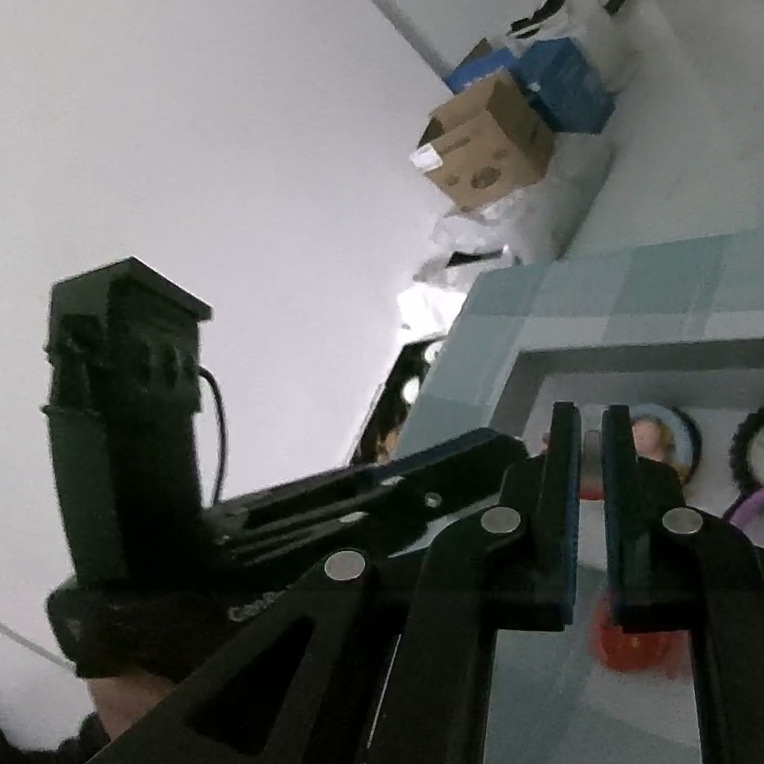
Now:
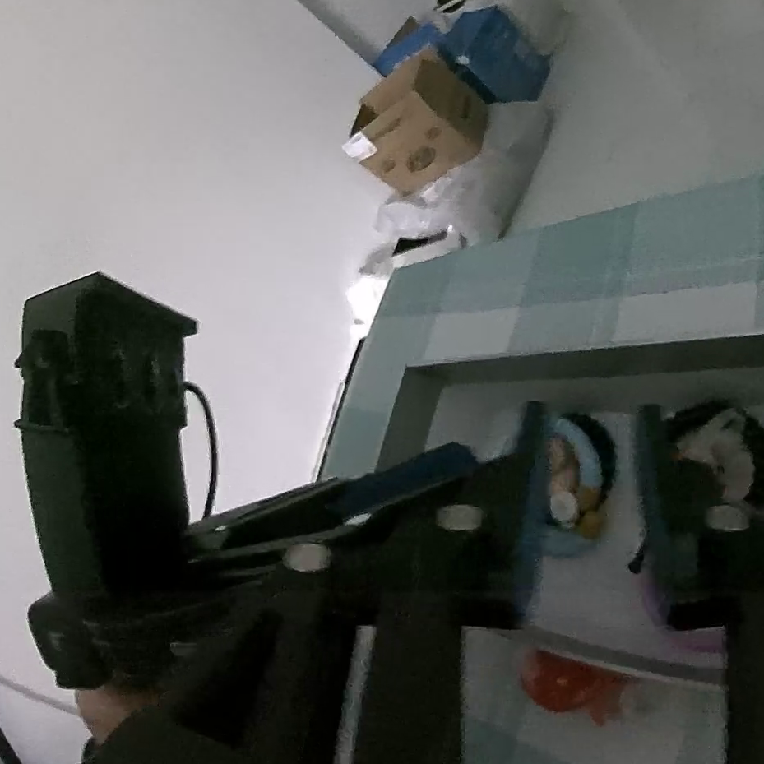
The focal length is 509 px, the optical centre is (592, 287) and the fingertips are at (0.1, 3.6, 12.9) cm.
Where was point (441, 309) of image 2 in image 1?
[532, 311]
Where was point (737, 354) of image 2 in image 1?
out of view
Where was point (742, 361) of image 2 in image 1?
out of view
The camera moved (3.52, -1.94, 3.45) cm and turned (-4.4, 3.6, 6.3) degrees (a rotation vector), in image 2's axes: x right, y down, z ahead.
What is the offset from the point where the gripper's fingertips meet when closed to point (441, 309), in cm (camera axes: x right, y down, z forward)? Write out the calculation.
Match in image 1: (532, 311)
Lens distortion: too large to triangulate
Depth: about 33.7 cm
Right of the camera: about -10.3 cm
Down from the camera: about 1.5 cm
From the fingertips = (right, down, depth) - fingertips = (-10.3, 1.5, 33.7) - (0.1, 3.6, 12.9) = (-10.4, -2.1, 20.8) cm
Is that point where the fingertips would close? no
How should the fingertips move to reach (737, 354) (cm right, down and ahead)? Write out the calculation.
Match in image 1: out of view, so can't triangulate
Depth: about 14.7 cm
Right of the camera = (x - centre x) * depth / focal length = (737 - 592) * 14.7 / 509 = 4.2 cm
Down from the camera = (y - centre y) * depth / focal length = (354 - 287) * 14.7 / 509 = 1.9 cm
From the fingertips = (right, down, depth) - fingertips = (4.2, 1.9, 14.7) - (0.1, 3.6, 12.9) = (4.1, -1.7, 1.8) cm
Is that point where the fingertips would close? no
